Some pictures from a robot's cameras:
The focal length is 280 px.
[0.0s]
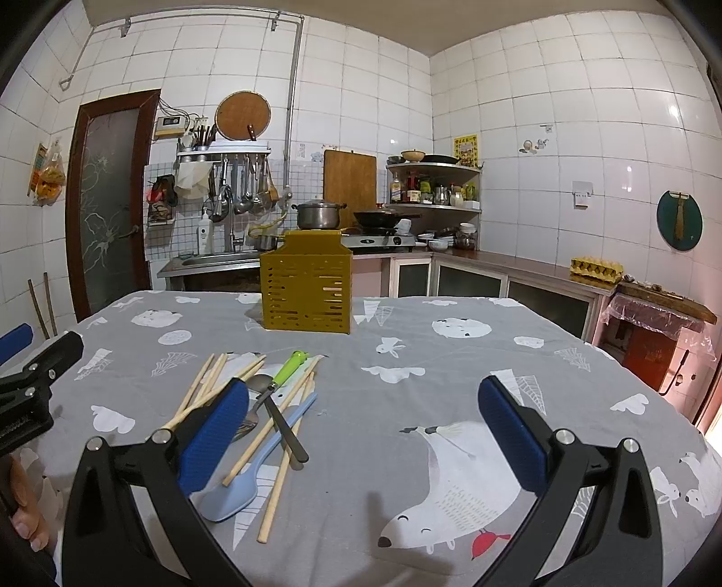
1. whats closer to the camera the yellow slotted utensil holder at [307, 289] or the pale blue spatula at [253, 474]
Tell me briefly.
The pale blue spatula sits closer.
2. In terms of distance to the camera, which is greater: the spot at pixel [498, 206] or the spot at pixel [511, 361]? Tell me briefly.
That's the spot at pixel [498, 206].
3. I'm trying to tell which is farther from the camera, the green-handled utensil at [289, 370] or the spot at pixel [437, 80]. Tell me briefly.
The spot at pixel [437, 80].
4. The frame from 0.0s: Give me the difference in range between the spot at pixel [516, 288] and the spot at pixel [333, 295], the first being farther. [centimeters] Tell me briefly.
80.2 centimeters farther.
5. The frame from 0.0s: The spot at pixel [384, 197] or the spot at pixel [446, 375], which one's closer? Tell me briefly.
Closer: the spot at pixel [446, 375]
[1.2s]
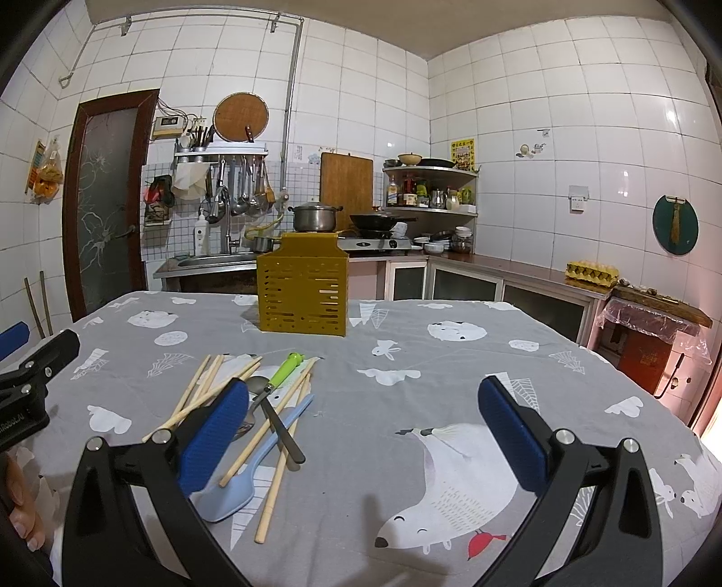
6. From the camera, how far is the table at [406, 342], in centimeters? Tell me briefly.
It's 43.7 centimeters away.
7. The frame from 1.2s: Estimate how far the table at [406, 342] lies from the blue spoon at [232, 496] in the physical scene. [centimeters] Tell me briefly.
It comes to 34.2 centimeters.
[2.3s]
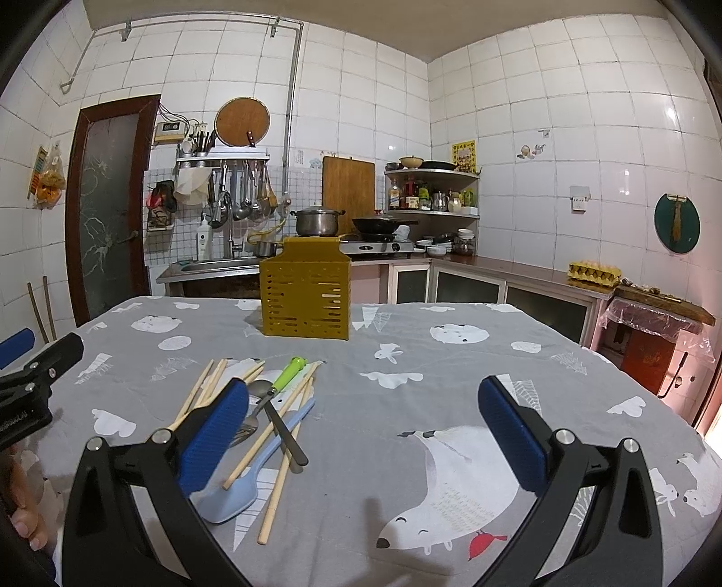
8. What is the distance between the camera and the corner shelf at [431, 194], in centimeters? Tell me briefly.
Close to 210.0 centimeters.
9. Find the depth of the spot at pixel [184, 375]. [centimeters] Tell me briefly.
Close to 30.4 centimeters.
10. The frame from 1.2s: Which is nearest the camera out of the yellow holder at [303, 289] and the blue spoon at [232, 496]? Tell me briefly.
The blue spoon, it seems.
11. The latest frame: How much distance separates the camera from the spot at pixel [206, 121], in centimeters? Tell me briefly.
130.3 centimeters or so.
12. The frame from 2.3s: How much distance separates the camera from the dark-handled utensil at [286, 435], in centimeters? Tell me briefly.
Somewhere near 21.4 centimeters.
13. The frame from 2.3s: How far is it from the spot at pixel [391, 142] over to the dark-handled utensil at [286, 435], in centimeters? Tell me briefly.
It's about 232.6 centimeters.
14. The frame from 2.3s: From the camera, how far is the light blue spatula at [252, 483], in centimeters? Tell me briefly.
I'd estimate 16.7 centimeters.
